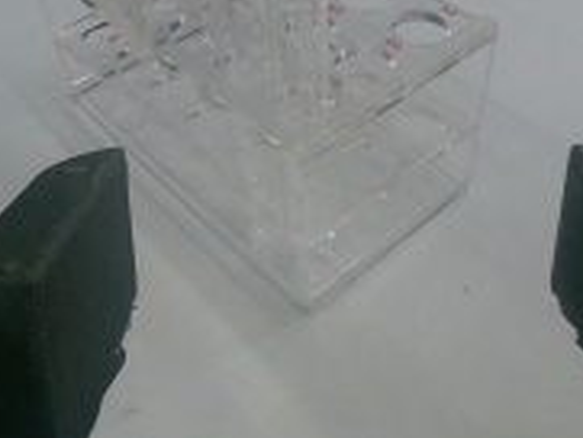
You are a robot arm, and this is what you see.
Order pixel (310, 11) and pixel (85, 381) by distance to the camera: which is closest? Answer: pixel (85, 381)
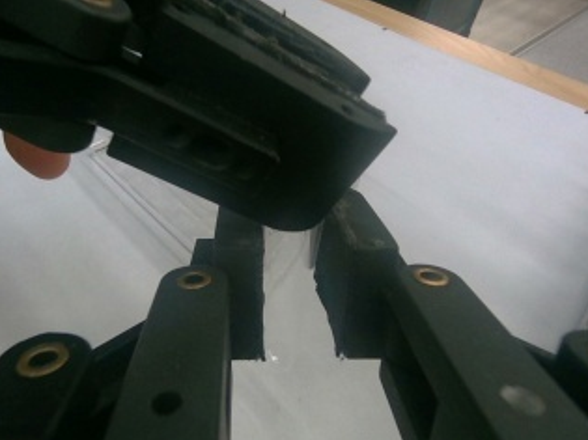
Order pixel (355, 327) and pixel (538, 248) by distance to the camera: which is closest? Answer: pixel (355, 327)
